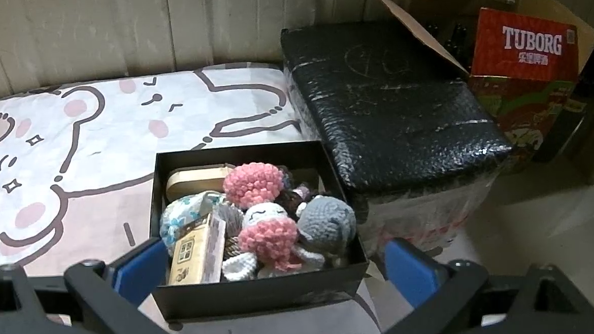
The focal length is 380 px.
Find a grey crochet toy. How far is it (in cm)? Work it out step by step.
Location: (326, 224)
Endpoints: (298, 219), (355, 231)
Size in the image = √((355 - 298)² + (231 - 219)²) = 58 px
True size ≈ 5.4 cm
Depth = focal length × true size / size in the image = 380 × 5.4 / 58 = 35.4 cm
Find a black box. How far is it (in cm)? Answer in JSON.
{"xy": [329, 286], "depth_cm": 33.9}
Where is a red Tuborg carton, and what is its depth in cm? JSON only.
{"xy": [526, 63], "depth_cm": 52.3}
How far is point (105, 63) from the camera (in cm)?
63.0
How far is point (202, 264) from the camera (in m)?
0.317
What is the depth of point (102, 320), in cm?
6.3
